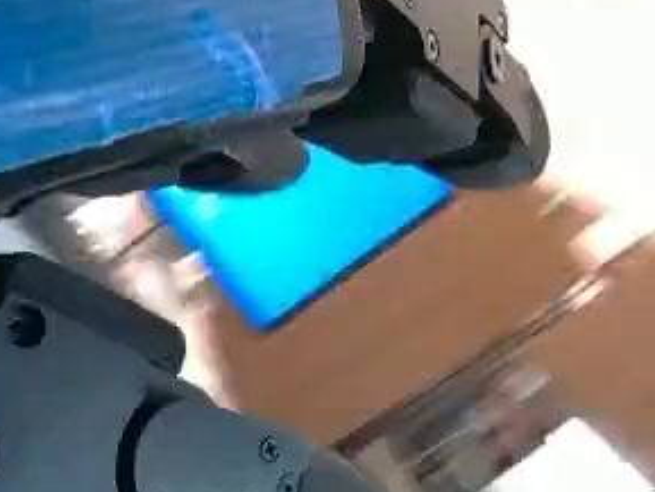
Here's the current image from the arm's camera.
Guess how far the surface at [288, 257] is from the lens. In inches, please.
about 48 in
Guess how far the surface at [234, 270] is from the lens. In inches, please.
about 48 in
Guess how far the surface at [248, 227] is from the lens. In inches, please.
about 47 in
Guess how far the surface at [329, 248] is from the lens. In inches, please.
about 48 in
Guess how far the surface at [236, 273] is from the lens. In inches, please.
about 48 in
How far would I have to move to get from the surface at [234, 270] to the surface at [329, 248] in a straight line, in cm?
about 13 cm
